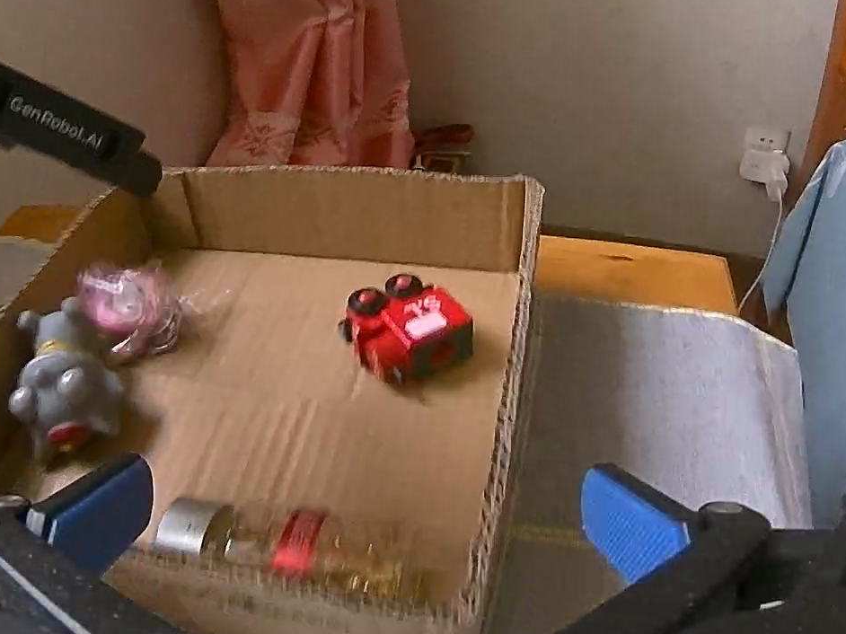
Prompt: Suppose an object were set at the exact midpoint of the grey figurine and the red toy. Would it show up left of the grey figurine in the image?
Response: No.

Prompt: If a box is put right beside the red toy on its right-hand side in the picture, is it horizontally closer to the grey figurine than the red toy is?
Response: No.

